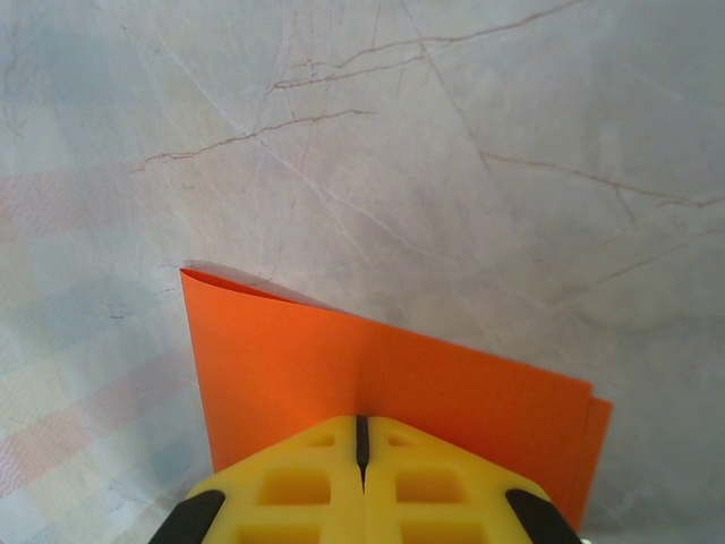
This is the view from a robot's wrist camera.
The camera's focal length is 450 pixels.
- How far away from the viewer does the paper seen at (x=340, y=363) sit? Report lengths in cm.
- around 8.9 centimetres
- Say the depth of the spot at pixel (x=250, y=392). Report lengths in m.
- around 0.108 metres
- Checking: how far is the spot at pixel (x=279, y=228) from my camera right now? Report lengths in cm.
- around 8.9 centimetres
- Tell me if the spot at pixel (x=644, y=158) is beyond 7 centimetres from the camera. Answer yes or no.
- no
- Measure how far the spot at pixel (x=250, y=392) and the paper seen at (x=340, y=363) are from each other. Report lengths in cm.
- around 3.1 centimetres
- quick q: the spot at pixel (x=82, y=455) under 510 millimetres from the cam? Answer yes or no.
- yes
